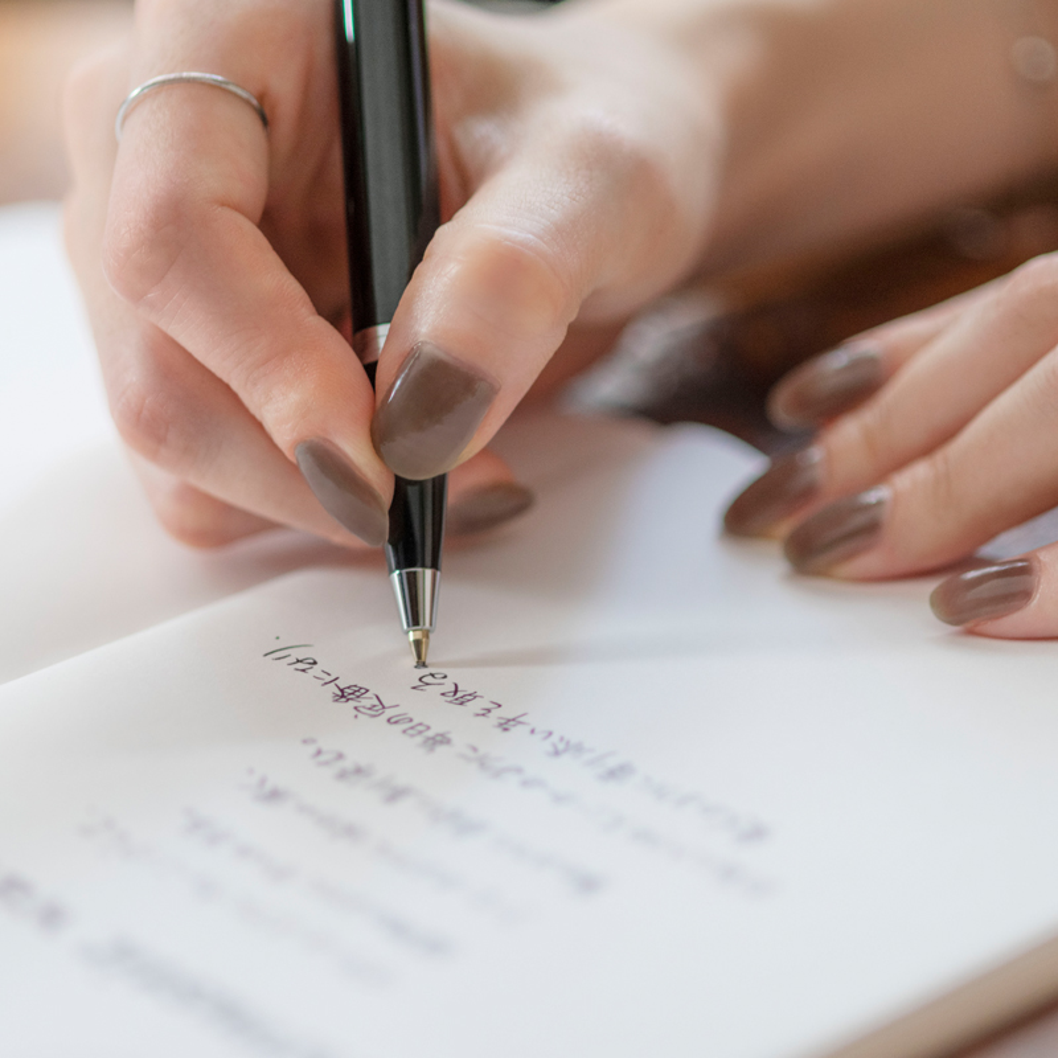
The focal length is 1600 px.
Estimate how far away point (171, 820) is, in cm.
17.3
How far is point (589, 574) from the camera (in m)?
0.228
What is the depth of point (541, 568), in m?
0.231
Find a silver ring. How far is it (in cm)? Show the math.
Position in the image: (184, 81)
Endpoints: (124, 98), (251, 93)
Apparent size = sqrt((251 - 124)^2 + (98 - 93)^2) = 127 px
True size: about 1.7 cm
Distance = focal length * true size / apparent size = 1600 * 1.7 / 127 = 21.4 cm
